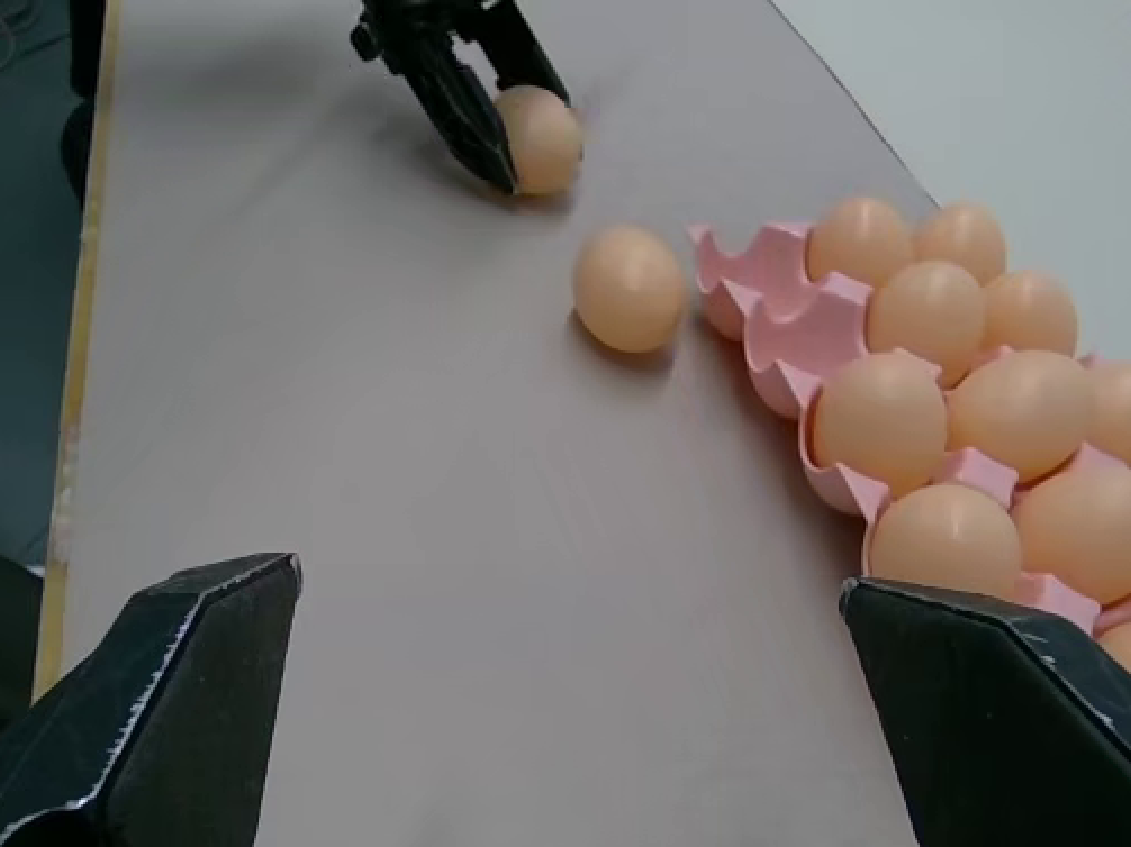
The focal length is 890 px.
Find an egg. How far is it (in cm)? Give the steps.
Location: (1019, 410)
Endpoints: (966, 382), (1082, 436)
Span in pixels = sqrt((1082 - 966)**2 + (436 - 382)**2) = 128 px
Physical span ~ 3.8 cm
Depth = focal length * physical span / span in pixels = 890 * 3.8 / 128 = 26.4 cm
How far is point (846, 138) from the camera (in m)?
0.46
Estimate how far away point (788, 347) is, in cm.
32.0
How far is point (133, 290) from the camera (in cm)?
30.4
